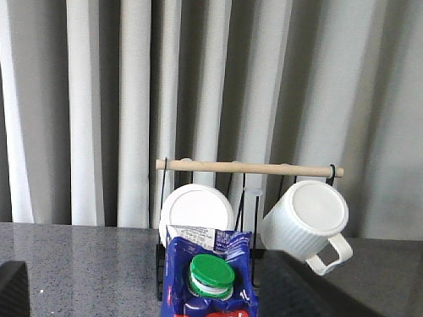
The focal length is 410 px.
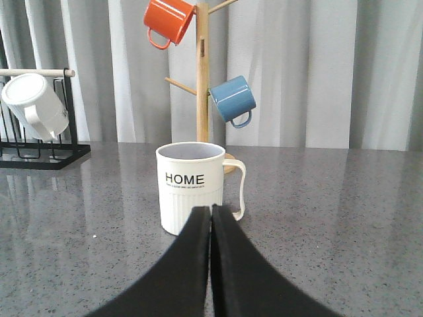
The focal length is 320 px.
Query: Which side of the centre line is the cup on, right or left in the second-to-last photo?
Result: right
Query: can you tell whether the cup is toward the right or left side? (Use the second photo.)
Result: left
